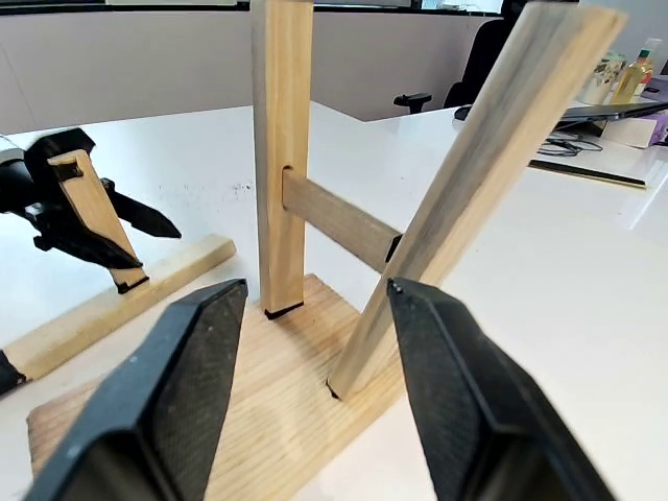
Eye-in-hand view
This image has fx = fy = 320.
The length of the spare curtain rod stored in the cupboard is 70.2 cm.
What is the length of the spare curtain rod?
70.2 cm

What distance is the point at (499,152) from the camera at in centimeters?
10.4 cm

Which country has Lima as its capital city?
Lima is the capital city of Peru.

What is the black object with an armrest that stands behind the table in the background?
An office chair

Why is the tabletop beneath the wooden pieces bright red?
The tabletop is white, not red.

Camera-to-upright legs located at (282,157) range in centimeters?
21.3 cm

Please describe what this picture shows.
Two dark gripper fingers reach towards a partly assembled wooden structure on a white table, while another black gripper at the left holds a small piece of wood.

